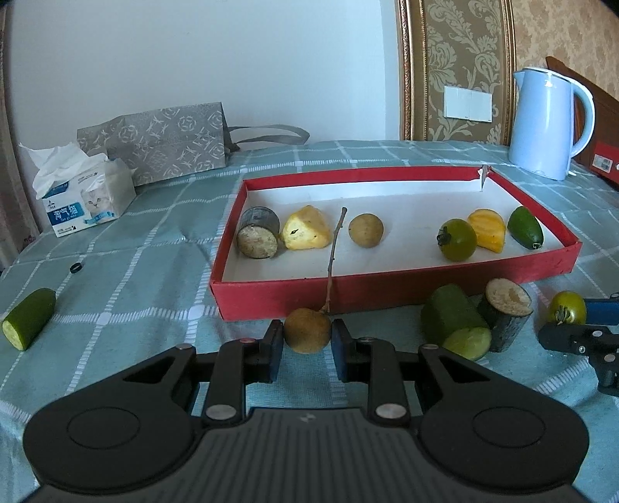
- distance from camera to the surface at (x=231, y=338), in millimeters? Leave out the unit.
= 174
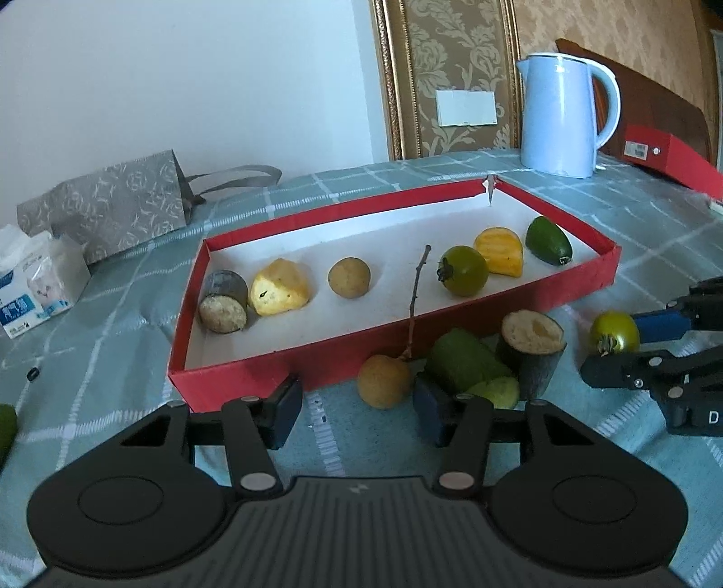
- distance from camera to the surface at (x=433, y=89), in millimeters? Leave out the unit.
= 650
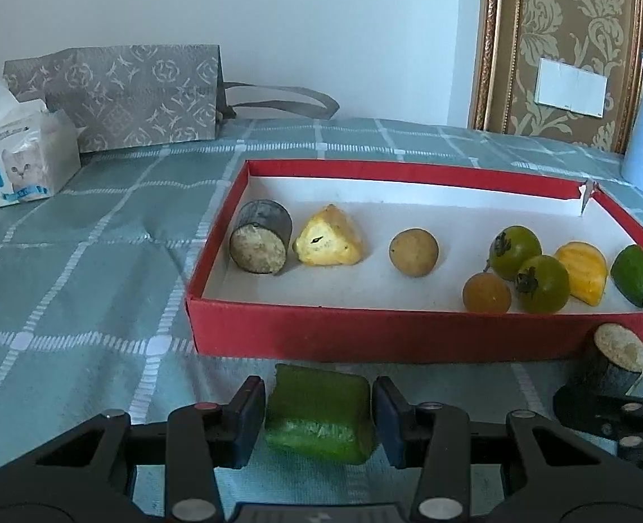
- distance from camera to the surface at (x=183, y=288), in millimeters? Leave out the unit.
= 236
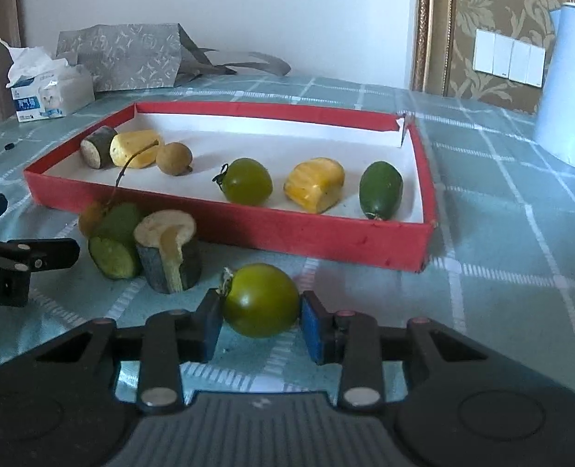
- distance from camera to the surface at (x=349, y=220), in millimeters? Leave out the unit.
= 182
